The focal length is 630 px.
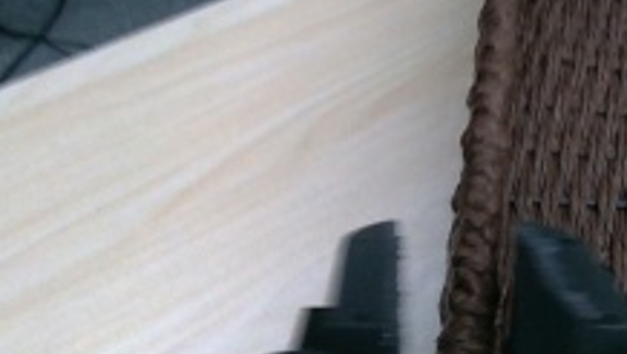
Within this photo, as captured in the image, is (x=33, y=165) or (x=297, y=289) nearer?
(x=297, y=289)

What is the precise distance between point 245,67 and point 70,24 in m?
1.35

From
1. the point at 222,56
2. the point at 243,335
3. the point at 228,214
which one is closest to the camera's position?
the point at 243,335

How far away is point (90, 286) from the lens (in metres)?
0.26

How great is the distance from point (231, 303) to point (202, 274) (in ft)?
0.06

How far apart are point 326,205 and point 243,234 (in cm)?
3.6

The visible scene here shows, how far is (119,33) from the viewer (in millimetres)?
1488

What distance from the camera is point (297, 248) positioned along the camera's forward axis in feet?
0.82

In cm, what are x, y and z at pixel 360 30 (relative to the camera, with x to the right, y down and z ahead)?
(2.5, -7.3, 31.9)

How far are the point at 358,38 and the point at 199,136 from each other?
9.1 centimetres

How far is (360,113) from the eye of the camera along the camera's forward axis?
28.6 centimetres

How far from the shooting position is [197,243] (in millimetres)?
261

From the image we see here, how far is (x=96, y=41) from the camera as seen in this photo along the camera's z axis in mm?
1481

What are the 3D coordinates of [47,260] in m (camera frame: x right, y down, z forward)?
(-0.107, 0.035, 0.269)

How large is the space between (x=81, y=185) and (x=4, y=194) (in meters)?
0.04

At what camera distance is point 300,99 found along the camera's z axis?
0.978ft

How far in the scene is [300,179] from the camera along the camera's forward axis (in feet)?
0.89

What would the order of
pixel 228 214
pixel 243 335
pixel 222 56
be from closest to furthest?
1. pixel 243 335
2. pixel 228 214
3. pixel 222 56

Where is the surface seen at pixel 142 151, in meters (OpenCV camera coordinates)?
(-0.075, -0.011, 0.296)

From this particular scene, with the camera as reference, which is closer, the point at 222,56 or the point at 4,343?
the point at 4,343

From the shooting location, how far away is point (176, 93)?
315 millimetres

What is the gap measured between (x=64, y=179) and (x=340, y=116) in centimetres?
12.5

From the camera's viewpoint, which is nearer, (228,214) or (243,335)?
(243,335)
